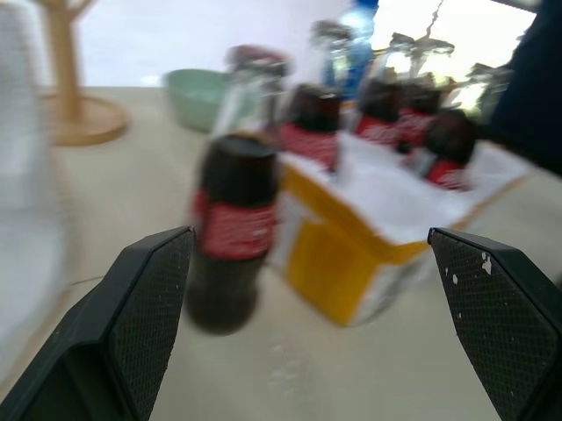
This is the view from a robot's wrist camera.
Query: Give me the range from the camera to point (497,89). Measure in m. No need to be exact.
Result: The camera is 0.25 m from point (497,89).
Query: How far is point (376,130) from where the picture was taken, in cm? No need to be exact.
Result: 31 cm.
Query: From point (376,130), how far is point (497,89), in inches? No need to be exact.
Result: Straight line: 4 in.
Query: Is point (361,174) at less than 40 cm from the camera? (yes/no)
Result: yes
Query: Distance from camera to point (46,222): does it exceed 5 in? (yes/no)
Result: yes
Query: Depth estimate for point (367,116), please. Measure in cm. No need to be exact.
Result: The camera is 31 cm from point (367,116).
